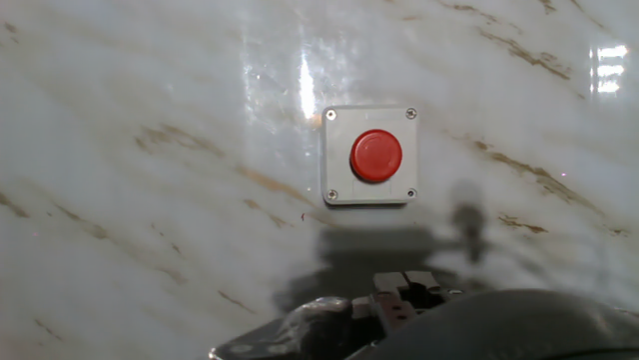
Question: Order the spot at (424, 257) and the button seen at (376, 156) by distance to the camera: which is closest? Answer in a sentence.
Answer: Between the spot at (424, 257) and the button seen at (376, 156), the one more in the foreground is the button seen at (376, 156).

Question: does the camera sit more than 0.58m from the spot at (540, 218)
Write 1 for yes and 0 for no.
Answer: 0

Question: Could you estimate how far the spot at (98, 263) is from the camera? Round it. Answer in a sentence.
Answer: In this image, the depth of the spot at (98, 263) is roughly 0.40m.

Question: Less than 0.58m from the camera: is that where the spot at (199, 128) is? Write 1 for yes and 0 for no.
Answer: 1

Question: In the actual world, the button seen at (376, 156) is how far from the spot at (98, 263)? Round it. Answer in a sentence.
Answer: The 3D distance between the button seen at (376, 156) and the spot at (98, 263) comes to 0.27m.

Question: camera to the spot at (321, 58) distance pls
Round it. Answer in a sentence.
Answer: The picture puts the spot at (321, 58) at a depth of 0.39m.

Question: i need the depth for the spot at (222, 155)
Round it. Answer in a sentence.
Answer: The range from the camera to the spot at (222, 155) is 0.40m.

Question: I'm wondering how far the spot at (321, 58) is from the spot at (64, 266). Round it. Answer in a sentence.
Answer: Taking depth into account, the spot at (64, 266) and the spot at (321, 58) are 0.29m apart.

